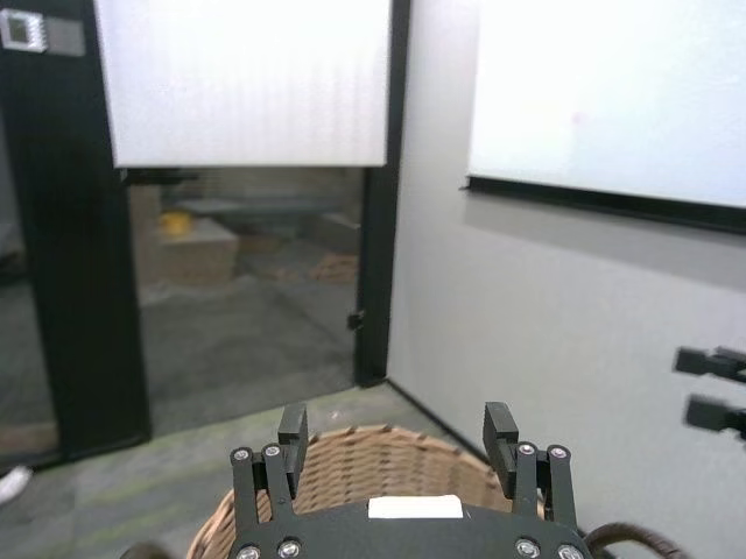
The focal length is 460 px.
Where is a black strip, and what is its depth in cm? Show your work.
Pixel: (381, 181)
Endpoints: (364, 191), (398, 194)
Size in pixels = sqrt((398 - 364)**2 + (194 - 191)**2) = 34 px
Actual size ~ 15.0 cm
Distance from the camera = focal length * actual size / size in pixels = 460 * 15.0 / 34 = 202.9 cm
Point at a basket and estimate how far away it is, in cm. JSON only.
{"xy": [358, 462], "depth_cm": 47.5}
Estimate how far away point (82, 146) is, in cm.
136.3
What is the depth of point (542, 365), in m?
1.43
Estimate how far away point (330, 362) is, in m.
2.09
